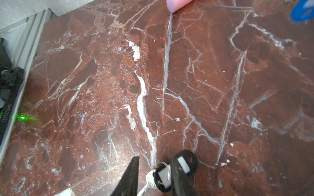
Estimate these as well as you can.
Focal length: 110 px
- Needed: the hand-frame displacement taking the fingertips to the black-and-white key located at (162, 174).
(1) right: 1.0 centimetres / down: 2.5 centimetres / forward: 0.4 centimetres
(2) right: 1.0 centimetres / up: 2.5 centimetres / forward: 0.4 centimetres
- (1)
